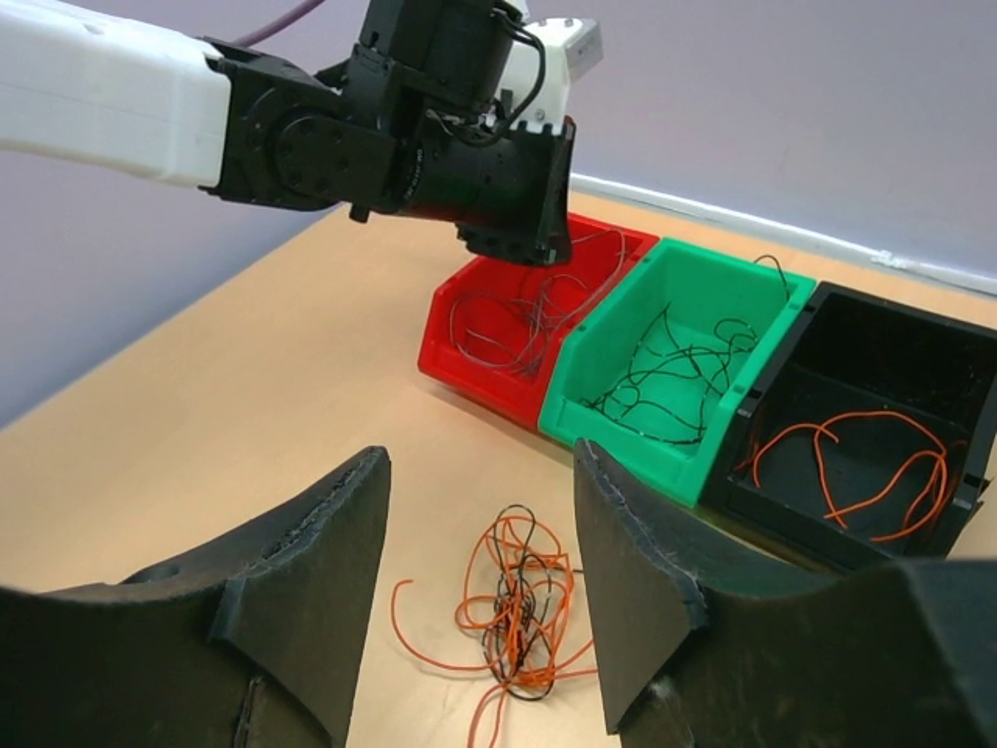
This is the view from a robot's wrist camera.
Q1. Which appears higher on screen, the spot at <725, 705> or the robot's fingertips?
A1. The robot's fingertips

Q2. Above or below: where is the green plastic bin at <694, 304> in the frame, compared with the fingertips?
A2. Above

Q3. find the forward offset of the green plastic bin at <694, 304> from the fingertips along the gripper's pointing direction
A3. Roughly 11.0in

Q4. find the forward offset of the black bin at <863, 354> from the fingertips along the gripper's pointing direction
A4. Roughly 8.0in

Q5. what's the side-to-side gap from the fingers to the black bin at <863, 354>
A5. Right by 10.2in

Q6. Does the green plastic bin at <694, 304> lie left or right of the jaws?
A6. Right

